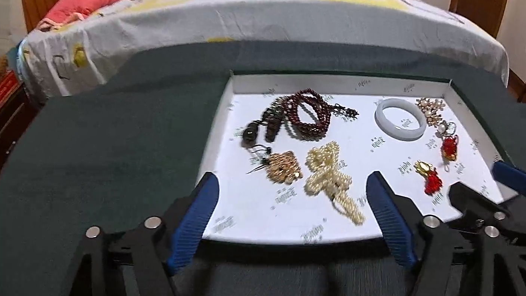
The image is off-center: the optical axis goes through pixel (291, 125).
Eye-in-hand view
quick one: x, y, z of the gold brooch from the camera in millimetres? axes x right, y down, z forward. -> (-10, 48, 207)
